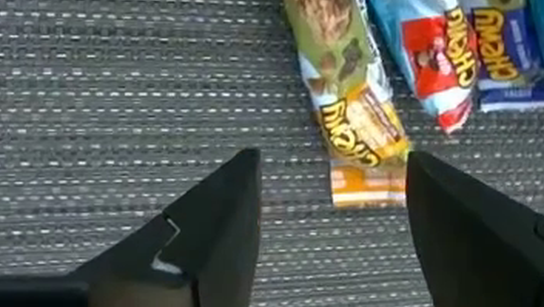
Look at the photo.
[request] Are the gripper fingertips closer than 140 millimeters to the orange-wrapped bar located at <318, 11>?
[reply] yes
